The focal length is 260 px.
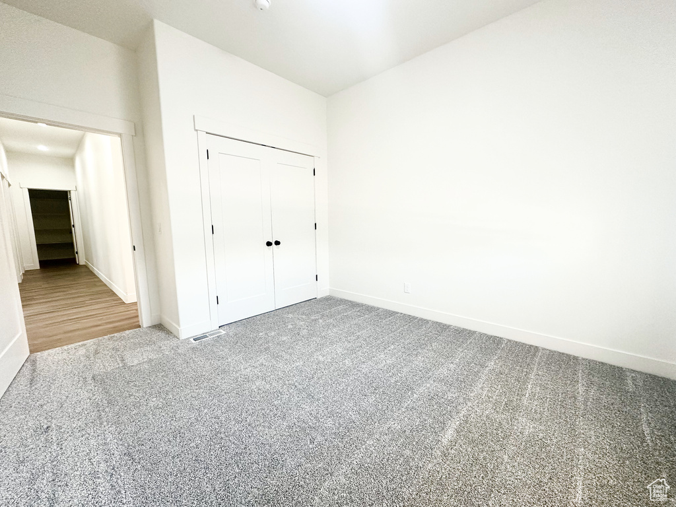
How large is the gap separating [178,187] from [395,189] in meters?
2.39

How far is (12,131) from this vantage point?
449cm

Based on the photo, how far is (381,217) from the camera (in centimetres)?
346

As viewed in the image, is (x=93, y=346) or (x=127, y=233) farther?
(x=127, y=233)

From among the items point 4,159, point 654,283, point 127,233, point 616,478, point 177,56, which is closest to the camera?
point 616,478

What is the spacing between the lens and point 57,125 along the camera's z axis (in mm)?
2414

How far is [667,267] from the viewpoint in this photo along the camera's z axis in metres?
1.93

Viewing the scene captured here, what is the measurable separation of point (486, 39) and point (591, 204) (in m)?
1.78

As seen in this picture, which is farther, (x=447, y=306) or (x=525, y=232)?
(x=447, y=306)

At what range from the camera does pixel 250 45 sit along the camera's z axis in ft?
8.93

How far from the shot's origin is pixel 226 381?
1.98 meters

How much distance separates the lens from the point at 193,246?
2.73 metres

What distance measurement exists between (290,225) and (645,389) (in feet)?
11.8

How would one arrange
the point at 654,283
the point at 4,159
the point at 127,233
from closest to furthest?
the point at 654,283
the point at 127,233
the point at 4,159

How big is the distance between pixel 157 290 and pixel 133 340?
601mm

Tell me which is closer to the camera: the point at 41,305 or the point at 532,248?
the point at 532,248

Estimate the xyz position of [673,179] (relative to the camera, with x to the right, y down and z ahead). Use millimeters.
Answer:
(2363, -523, 1857)

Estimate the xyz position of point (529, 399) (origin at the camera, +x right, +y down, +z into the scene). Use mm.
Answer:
(1271, 973, 1755)

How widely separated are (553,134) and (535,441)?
233 centimetres

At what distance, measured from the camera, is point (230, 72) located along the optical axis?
2867mm

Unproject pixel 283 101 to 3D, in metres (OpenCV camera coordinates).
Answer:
(-0.70, -1.95, 3.39)

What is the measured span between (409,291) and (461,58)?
2553mm

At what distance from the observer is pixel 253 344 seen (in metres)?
2.59
